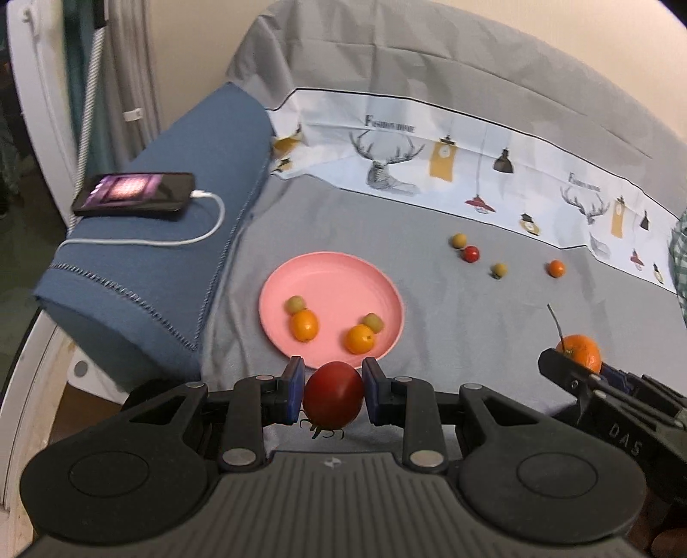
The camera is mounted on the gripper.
The blue cushion @ 134,307: which way does the small orange fruit @ 304,324 have to move to get there, right or left?
Left.

Fingers open to 0.08 meters. Is the small orange fruit @ 304,324 narrow enough for them? Answer yes or no.
Yes.

In image coordinates, must the blue cushion @ 134,307 move up or down to reach the dark red tomato @ 332,396?
Down.

Which way does the pink plate @ 342,287 have to go in the picture to reach the dark red tomato @ 332,396? Up or down?
Down.

Toward the blue cushion @ 134,307: does the small orange fruit @ 304,324 go closer to the camera or farther from the camera?
Closer.

The blue cushion @ 134,307 doesn't move. Which way, right or left, does the pink plate @ 342,287 need to travel in the image to reach it?
Left.

The dark red tomato @ 332,396 doesn't move. Which way, right or left, does the blue cushion @ 134,307 need to travel in the image to reach it?
Right.

in terms of distance from the camera, is the small orange fruit @ 304,324 farther or closer than the dark red tomato @ 332,396?
Farther.

